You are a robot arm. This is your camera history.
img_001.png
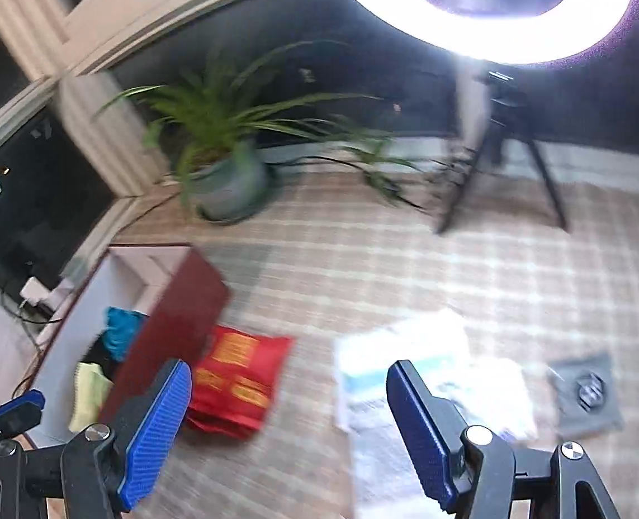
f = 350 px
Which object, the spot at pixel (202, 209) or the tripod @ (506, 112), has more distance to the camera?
spot at pixel (202, 209)
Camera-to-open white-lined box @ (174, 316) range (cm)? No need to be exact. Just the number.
35
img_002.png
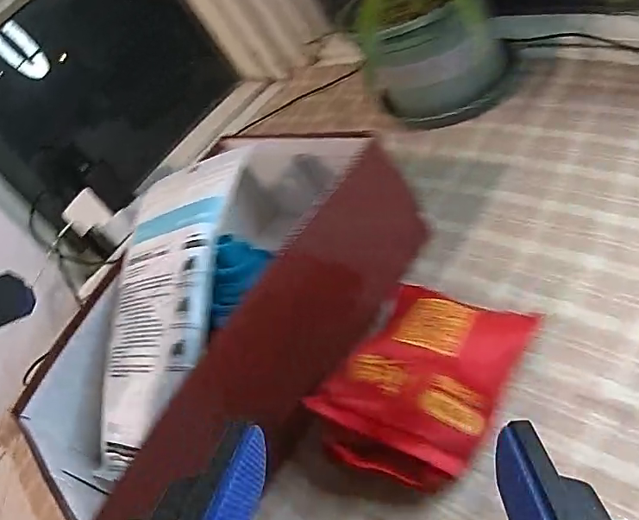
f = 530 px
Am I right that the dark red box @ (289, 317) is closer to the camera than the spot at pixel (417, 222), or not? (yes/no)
Yes
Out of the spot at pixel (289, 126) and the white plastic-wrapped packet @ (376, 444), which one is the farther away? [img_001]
spot at pixel (289, 126)
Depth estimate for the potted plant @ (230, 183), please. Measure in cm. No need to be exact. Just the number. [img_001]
49
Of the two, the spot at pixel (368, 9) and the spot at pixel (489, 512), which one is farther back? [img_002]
spot at pixel (368, 9)
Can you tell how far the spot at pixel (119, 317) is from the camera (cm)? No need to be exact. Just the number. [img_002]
39
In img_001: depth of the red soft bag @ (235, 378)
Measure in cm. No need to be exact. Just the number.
31
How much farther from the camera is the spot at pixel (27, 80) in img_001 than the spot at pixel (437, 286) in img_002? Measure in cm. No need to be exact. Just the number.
9
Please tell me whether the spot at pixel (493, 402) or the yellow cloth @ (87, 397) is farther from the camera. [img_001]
yellow cloth @ (87, 397)
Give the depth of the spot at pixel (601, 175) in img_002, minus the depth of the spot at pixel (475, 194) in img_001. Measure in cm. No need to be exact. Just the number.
-8
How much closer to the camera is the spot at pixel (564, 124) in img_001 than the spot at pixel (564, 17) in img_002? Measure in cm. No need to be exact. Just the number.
8
